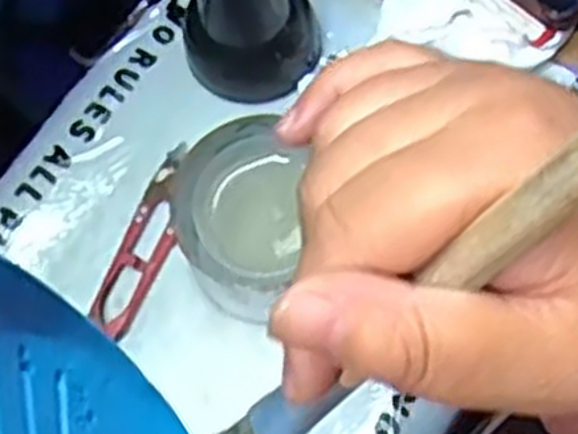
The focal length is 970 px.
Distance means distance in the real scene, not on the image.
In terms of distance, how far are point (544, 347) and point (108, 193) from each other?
0.332m

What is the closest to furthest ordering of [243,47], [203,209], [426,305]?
[426,305]
[203,209]
[243,47]

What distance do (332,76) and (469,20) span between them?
264mm

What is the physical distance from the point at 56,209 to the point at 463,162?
0.334 meters

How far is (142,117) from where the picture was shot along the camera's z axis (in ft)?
1.664

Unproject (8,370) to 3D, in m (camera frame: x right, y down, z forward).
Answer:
(-0.060, 0.033, 0.222)

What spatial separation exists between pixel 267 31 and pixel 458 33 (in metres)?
0.098

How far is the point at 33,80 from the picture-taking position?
56.7 centimetres

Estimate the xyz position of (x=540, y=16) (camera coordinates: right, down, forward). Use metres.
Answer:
(0.129, -0.103, 0.486)

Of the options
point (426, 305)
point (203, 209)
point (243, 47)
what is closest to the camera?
point (426, 305)

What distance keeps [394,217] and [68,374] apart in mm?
94

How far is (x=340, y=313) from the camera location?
0.631 ft

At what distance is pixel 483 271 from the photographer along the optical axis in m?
0.193

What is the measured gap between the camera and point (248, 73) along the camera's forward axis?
19.65 inches

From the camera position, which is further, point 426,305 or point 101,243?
point 101,243

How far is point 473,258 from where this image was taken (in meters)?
0.192

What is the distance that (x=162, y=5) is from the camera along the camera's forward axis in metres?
0.531

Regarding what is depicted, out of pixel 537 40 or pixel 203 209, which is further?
pixel 537 40

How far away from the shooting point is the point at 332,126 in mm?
237

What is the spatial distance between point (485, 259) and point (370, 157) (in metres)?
0.038

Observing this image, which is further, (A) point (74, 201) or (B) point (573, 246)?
(A) point (74, 201)

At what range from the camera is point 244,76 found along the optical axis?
500mm

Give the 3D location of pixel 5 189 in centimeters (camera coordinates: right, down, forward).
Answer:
(-13.8, -1.4, 49.6)
